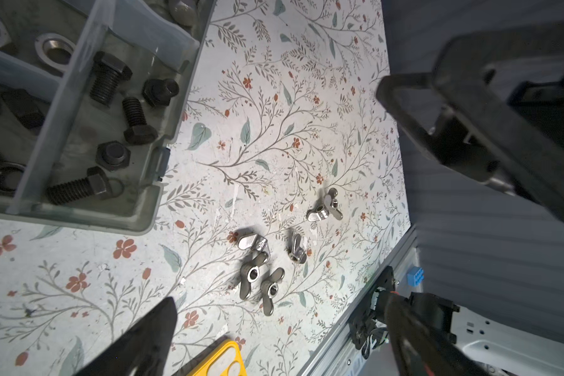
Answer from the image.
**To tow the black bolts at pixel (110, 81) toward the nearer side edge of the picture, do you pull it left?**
yes

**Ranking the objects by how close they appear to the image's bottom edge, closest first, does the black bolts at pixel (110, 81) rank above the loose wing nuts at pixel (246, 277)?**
no

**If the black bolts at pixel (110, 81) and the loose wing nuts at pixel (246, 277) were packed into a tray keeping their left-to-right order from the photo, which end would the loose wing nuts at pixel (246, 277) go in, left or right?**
right

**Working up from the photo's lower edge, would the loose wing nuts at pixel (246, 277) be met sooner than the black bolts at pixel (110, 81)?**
yes

